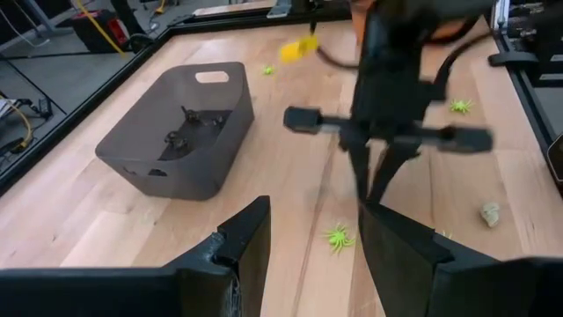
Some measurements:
Say whether the spot at (282,62) is located less than 20 cm from the camera that shot this.
no
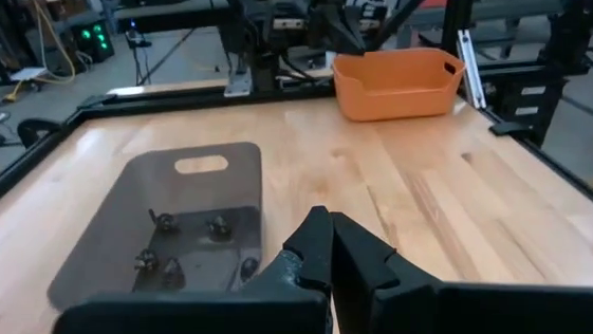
Say whether the spot at (270,106) is located less than 30 cm from the camera that shot this.
no
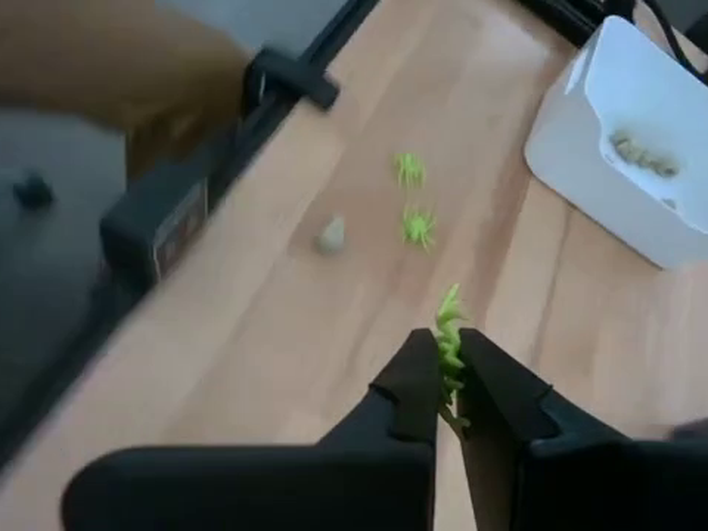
Say whether the spot at (359,342) is located less than 60 cm from the camera that shot this.
yes
